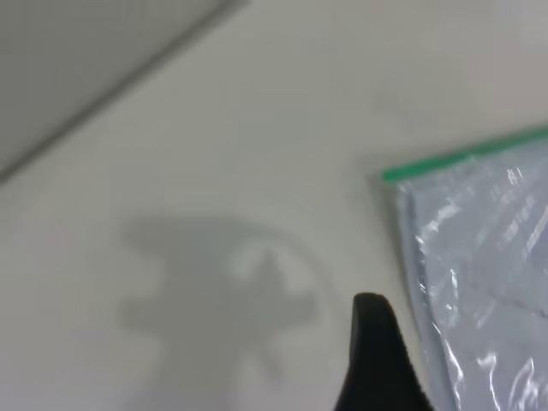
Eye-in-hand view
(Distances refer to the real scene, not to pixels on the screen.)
The distance from pixel column 3, row 236 to pixel column 110, row 168 is 10.1 cm.
From the lens, pixel column 3, row 236 is about 43.1 cm away.
Measured in 3D, the distance from pixel column 277, row 295 to pixel column 464, row 221 is 18.4 cm.
In camera coordinates, pixel column 22, row 14 has a depth of 33.2 cm.
The real-world distance between pixel column 312, row 167 and pixel column 197, row 325 is approximately 17.0 cm.
